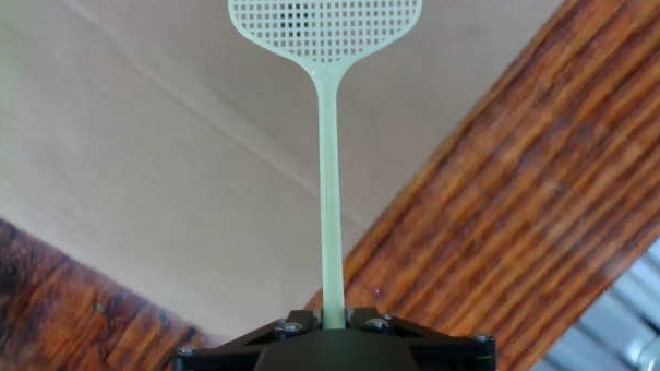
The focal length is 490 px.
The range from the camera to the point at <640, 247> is thirty-nine centimetres.
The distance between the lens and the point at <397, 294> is thirty-nine centimetres.
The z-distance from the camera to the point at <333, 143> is eighteen centimetres.
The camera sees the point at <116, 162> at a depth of thirty-four centimetres.
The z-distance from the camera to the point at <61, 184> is thirty-four centimetres.
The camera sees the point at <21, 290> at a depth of thirty-seven centimetres.
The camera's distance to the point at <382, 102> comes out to thirty-four centimetres.
